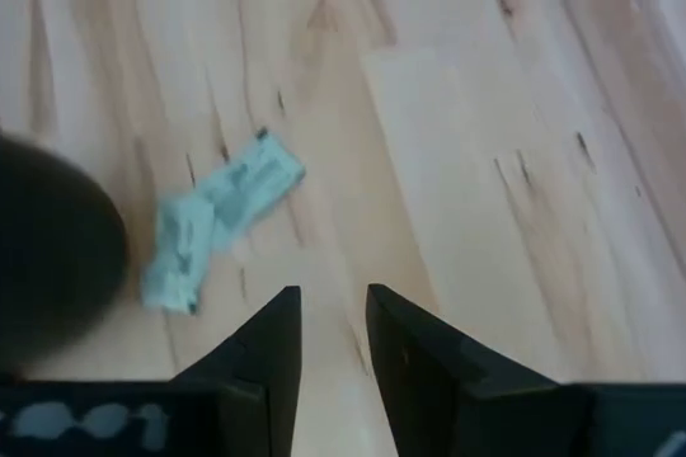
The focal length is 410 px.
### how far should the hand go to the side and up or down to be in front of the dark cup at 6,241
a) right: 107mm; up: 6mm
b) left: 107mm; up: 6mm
b

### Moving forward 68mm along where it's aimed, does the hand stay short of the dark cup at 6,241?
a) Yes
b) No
b

